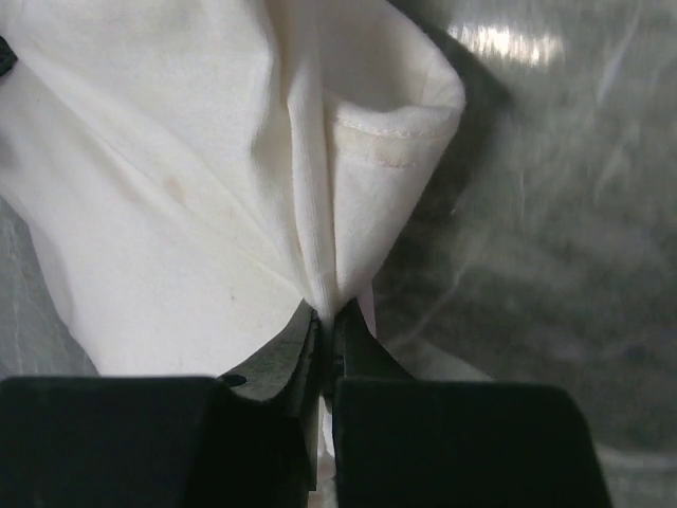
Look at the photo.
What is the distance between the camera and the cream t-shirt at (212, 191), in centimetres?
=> 16.5
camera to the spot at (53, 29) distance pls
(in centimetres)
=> 17.8
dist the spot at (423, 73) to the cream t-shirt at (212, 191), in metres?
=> 0.096
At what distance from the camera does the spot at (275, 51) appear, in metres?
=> 0.116
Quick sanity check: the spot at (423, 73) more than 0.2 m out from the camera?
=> No.
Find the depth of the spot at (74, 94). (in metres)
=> 0.196
